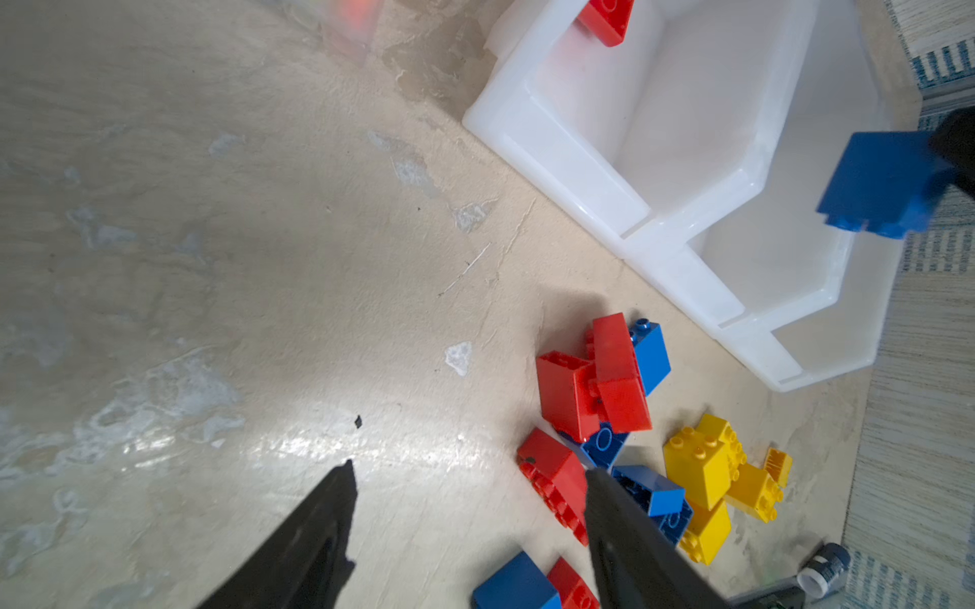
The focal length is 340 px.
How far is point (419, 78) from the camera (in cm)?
16.3
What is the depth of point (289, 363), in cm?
14.5
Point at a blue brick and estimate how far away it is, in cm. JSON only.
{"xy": [645, 331], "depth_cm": 23.8}
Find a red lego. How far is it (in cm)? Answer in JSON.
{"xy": [550, 464], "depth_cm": 18.7}
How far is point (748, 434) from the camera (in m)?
0.35
